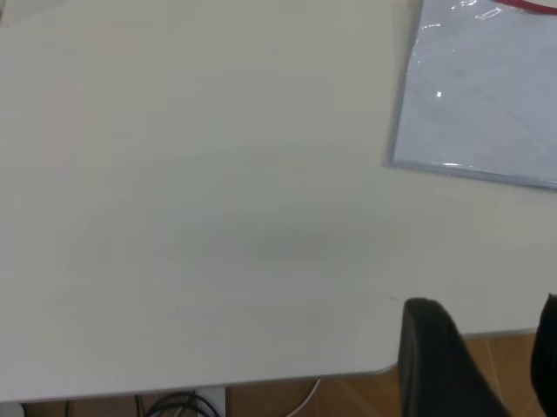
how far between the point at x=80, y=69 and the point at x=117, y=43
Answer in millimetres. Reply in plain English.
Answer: The real-world distance between the point at x=80, y=69 and the point at x=117, y=43 is approximately 50 mm.
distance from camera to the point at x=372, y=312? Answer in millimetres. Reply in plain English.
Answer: The camera sees the point at x=372, y=312 at a depth of 466 mm.
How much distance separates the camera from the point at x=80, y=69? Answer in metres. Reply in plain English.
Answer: The point at x=80, y=69 lies at roughly 0.592 m from the camera.
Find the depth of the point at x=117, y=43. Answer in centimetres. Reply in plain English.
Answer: From the viewpoint of this photo, the point at x=117, y=43 is 60.5 cm away.
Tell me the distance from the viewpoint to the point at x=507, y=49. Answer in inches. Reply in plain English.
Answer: The point at x=507, y=49 sits 22.6 in from the camera.
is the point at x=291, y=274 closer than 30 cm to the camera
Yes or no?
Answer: no
